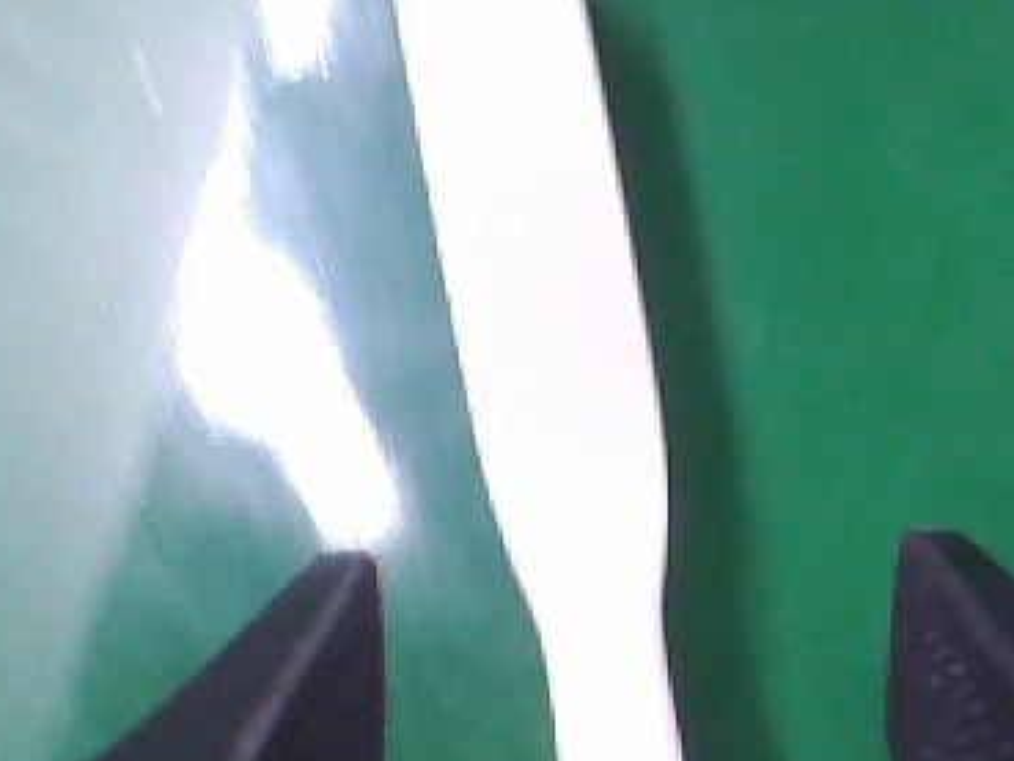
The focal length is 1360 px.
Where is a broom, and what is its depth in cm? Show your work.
Pixel: (528, 320)
Opposite edges: (475, 443), (659, 409)
Apparent span = √((659 − 475)² + (443 − 409)²) = 187 px
Physical span ≈ 3.7 cm
Distance = focal length × physical span ÷ apparent span = 1360 × 3.7 ÷ 187 = 26.9 cm
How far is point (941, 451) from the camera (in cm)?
31.5
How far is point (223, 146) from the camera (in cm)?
33.2
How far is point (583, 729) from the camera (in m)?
0.245
